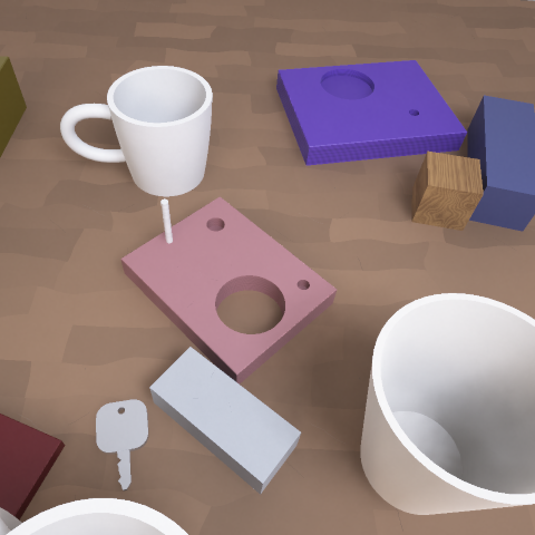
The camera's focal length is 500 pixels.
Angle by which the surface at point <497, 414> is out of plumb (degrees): 10
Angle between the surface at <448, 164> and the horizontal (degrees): 0
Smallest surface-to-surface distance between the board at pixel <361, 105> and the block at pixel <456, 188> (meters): 0.039
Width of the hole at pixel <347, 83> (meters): 0.049
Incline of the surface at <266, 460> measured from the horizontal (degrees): 0
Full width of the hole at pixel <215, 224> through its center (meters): 0.013
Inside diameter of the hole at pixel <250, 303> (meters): 0.044
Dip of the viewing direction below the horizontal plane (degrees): 52
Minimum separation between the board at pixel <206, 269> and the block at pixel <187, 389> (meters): 0.005
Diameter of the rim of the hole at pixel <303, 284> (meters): 0.008
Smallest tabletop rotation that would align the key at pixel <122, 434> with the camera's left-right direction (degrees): 78
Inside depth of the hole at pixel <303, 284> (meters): 0.007
